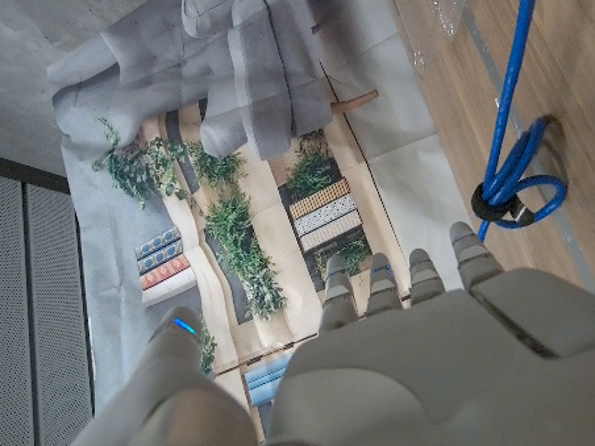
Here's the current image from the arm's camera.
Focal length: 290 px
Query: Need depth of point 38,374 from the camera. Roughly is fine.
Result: Point 38,374 sits about 128 cm away.
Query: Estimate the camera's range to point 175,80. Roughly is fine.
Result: Estimated at 80 cm.
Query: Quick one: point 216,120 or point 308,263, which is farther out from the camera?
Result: I'd go with point 216,120.
